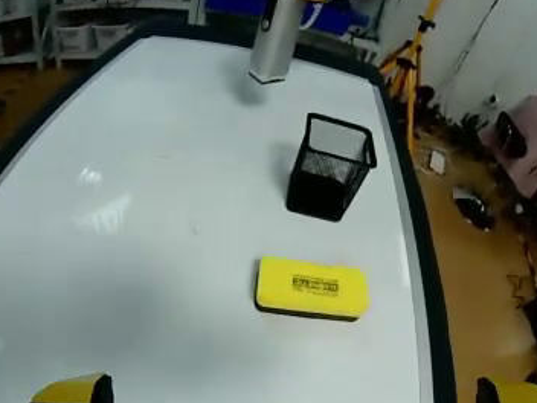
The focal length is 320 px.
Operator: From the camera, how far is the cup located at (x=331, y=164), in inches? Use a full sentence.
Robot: The cup located at (x=331, y=164) sits 13 inches from the camera.
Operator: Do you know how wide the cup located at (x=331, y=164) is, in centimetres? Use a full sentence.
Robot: For the cup located at (x=331, y=164), the width is 7 centimetres.
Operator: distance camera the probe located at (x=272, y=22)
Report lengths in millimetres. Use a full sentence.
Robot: Seen from the camera, the probe located at (x=272, y=22) lies at a depth of 338 millimetres.
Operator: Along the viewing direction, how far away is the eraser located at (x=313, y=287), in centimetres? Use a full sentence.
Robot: The depth of the eraser located at (x=313, y=287) is 30 centimetres.
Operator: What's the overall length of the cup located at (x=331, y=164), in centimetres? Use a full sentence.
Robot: The estimate for the length of the cup located at (x=331, y=164) is 12 centimetres.
